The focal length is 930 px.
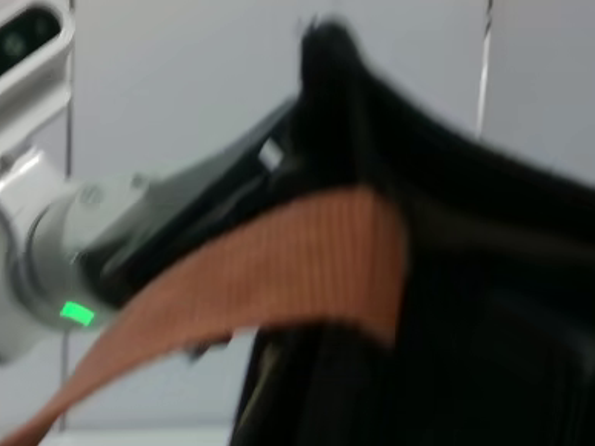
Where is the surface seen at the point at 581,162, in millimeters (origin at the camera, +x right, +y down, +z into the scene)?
(244, -52, 804)

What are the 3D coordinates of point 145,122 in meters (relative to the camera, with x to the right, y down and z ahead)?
(-0.133, -0.087, 0.821)

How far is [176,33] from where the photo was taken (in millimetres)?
817

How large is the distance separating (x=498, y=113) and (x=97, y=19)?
1.213 feet

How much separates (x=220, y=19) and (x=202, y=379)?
0.33 m

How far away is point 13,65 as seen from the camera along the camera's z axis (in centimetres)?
37.7

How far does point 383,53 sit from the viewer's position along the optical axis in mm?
863

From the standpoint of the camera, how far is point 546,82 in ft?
2.72

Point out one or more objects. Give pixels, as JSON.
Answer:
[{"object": "handle", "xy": [251, 279]}, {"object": "bag", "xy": [466, 416]}]

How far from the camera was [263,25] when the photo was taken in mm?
834

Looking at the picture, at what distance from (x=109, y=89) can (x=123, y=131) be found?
0.120 ft

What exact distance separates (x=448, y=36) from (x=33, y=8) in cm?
55.6

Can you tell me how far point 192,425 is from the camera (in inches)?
33.73

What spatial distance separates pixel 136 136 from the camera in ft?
2.69

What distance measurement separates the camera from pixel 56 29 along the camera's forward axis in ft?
1.27
